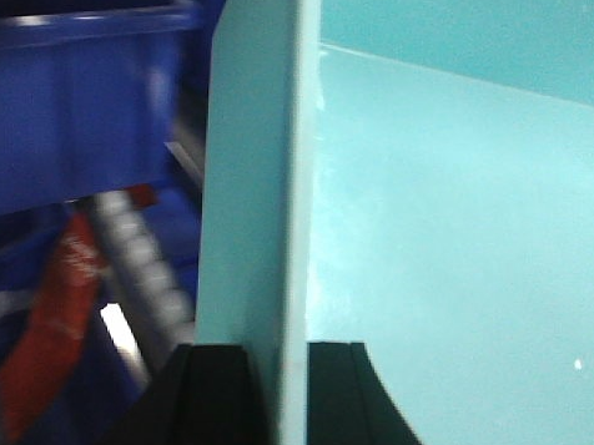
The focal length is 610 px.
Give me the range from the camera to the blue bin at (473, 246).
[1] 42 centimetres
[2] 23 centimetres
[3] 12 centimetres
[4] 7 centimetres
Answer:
2
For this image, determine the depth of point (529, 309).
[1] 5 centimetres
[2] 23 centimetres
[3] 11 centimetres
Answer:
2
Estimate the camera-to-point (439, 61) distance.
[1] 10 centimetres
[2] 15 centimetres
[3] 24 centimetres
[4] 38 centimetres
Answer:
3
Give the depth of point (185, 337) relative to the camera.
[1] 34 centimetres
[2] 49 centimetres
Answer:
2
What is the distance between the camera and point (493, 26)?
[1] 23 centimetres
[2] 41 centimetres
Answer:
1
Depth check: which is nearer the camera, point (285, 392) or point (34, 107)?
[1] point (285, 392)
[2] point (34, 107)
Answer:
1
